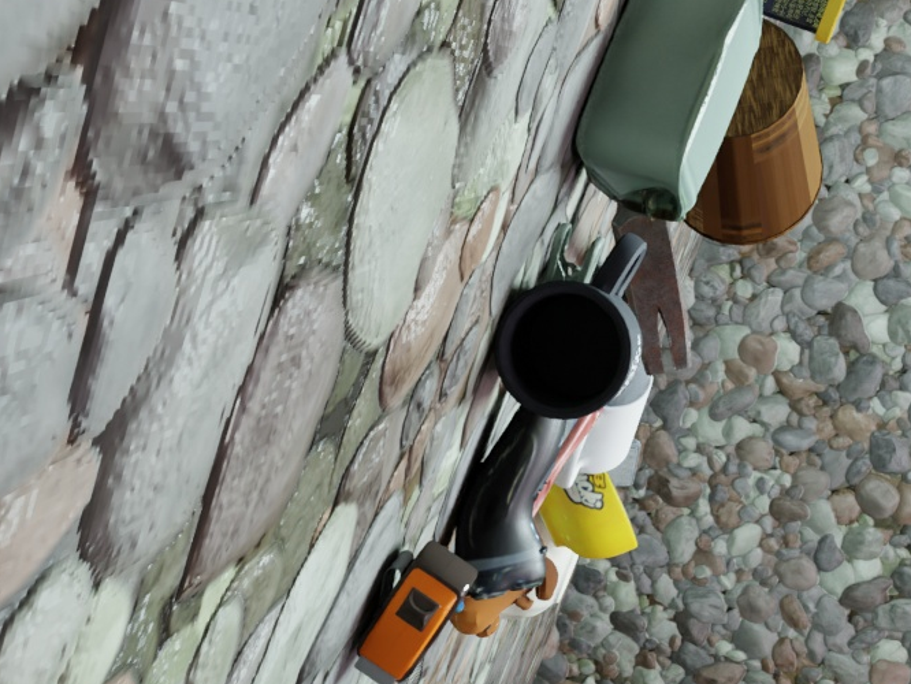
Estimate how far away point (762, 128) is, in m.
0.913
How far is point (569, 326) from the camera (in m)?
0.639
